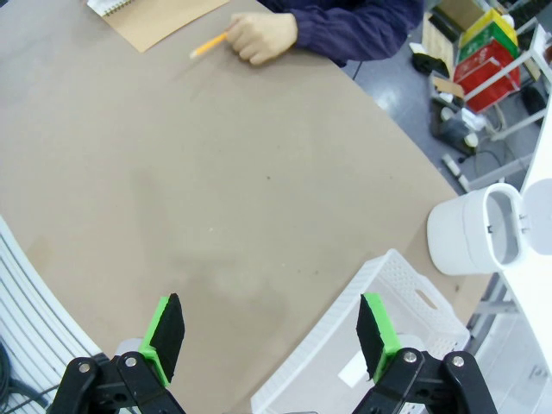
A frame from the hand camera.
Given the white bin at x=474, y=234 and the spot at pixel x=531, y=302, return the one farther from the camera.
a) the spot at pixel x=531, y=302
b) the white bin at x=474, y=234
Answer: a) the spot at pixel x=531, y=302
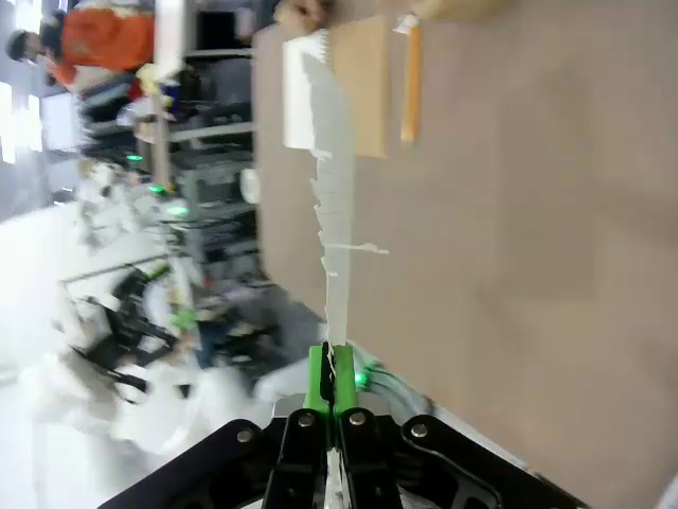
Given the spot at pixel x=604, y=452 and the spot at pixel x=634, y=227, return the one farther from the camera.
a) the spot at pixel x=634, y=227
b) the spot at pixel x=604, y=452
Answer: b) the spot at pixel x=604, y=452
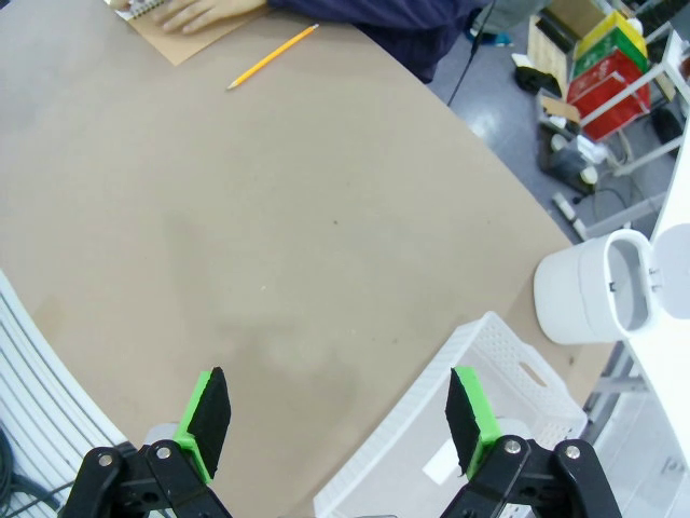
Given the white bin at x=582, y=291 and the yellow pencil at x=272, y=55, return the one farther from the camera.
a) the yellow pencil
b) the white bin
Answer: a) the yellow pencil
